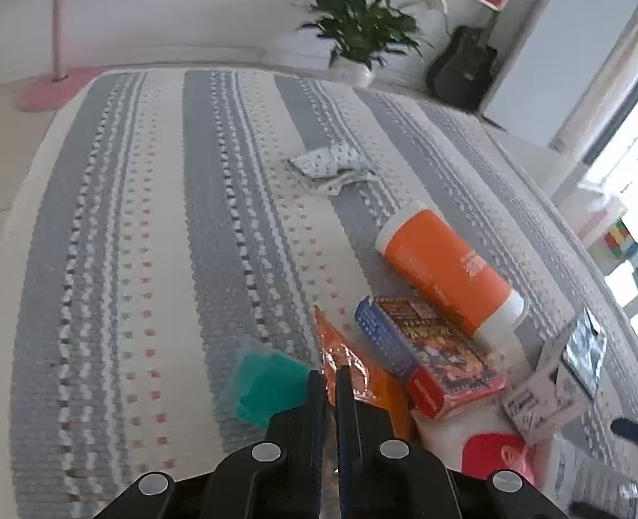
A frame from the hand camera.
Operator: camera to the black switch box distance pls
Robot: I can't find the black switch box in this picture.
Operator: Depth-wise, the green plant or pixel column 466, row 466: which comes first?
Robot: Going with pixel column 466, row 466.
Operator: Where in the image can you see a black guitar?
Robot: column 463, row 67
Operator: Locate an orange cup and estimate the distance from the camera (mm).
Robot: column 449, row 270, 228 millimeters
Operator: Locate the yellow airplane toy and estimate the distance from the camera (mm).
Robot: I can't see the yellow airplane toy here.
